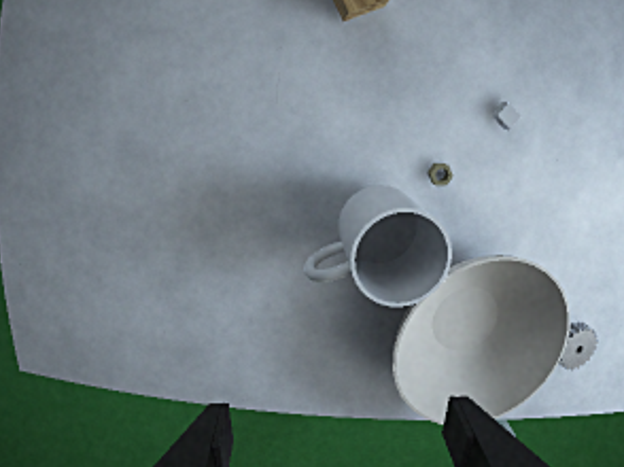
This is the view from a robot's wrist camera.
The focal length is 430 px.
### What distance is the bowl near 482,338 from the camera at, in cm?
Depth: 43.3 cm.

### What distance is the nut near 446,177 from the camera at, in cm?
Depth: 37.9 cm.

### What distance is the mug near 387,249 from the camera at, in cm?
Depth: 40.0 cm.

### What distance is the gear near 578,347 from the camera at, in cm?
Depth: 42.8 cm.

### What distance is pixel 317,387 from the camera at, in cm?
Depth: 44.5 cm.

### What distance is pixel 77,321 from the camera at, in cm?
Depth: 41.3 cm.

